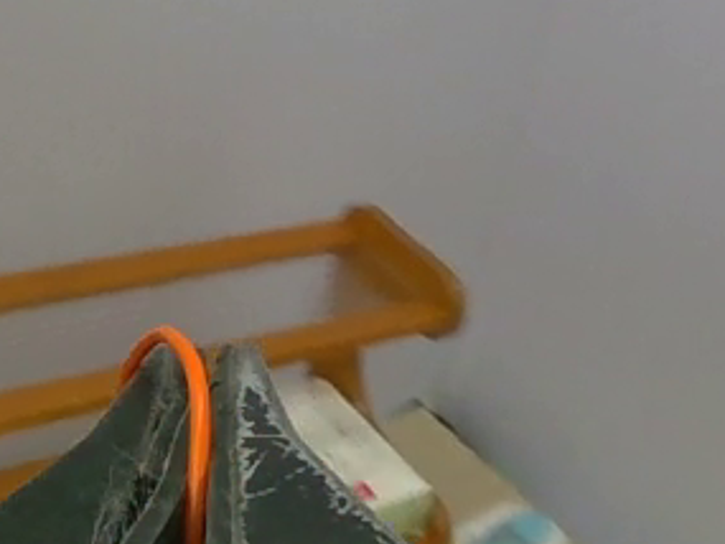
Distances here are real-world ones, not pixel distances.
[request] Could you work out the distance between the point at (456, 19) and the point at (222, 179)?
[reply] 21.0 cm
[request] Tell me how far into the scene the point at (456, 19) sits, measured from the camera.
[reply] 77.4 cm
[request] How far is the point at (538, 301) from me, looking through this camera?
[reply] 93.7 cm
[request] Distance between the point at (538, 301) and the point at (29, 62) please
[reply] 51.5 cm
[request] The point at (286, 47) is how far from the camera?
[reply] 67.6 cm
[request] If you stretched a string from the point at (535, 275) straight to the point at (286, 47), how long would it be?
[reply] 35.1 cm
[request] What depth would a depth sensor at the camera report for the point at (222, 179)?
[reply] 70.2 cm
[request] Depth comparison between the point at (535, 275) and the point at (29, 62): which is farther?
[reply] The point at (535, 275)
